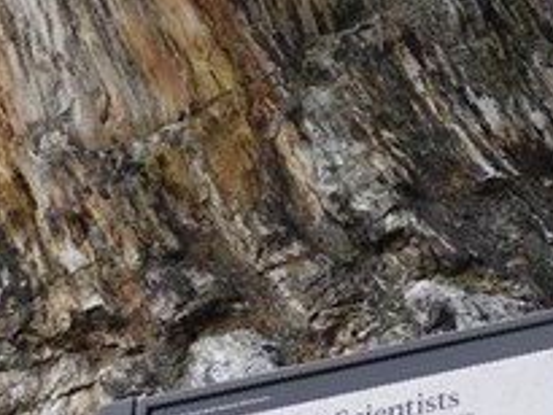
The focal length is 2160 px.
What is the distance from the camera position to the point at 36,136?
5891 mm

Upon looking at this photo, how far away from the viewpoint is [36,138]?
5883mm

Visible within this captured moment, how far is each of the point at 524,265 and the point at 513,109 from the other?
0.77 metres

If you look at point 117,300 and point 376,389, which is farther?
point 117,300

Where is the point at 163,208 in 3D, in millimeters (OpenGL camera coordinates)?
(-301, -3, -5776)

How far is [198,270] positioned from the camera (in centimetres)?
569

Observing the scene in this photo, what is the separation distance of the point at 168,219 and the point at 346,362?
3976 mm

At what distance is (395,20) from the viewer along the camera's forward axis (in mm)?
6257

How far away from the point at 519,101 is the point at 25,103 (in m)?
1.47

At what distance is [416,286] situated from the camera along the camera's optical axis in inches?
217

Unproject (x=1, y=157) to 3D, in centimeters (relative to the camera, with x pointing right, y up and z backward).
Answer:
(-75, 14, -592)

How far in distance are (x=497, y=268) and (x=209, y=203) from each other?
79cm

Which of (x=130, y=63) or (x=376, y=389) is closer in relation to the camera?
(x=376, y=389)

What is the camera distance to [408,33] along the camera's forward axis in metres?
6.22

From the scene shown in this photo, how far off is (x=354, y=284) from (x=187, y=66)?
0.82 meters

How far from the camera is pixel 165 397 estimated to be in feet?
6.14

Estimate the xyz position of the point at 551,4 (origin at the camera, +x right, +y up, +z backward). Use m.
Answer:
(0.87, 0.65, -6.82)

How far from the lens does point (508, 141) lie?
6189 mm

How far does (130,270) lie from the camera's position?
5.69m

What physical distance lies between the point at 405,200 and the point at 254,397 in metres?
3.92
